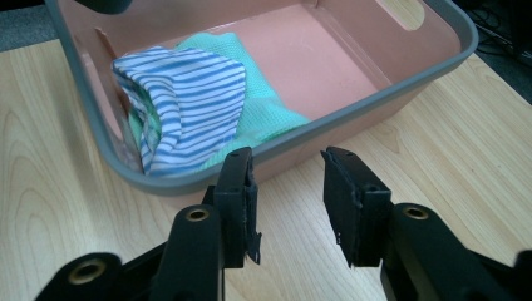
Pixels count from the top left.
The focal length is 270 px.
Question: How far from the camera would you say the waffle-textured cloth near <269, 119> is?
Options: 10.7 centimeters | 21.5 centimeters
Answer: 21.5 centimeters

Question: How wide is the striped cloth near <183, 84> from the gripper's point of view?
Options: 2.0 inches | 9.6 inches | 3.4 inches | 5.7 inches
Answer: 3.4 inches

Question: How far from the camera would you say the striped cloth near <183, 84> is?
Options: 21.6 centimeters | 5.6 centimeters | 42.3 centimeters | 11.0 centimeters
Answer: 21.6 centimeters

